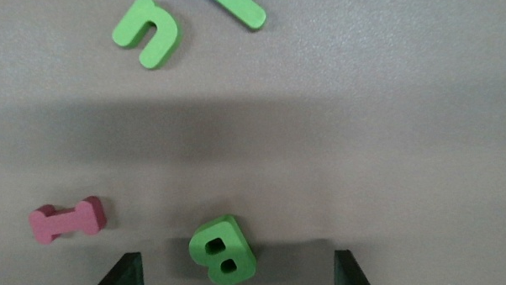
**Question:** Which way should you move, and how far in each direction, so you point directly at the green hooked letter at [166, 35]?
**Answer:** You'd go 29 millimeters to the left and 105 millimeters up.

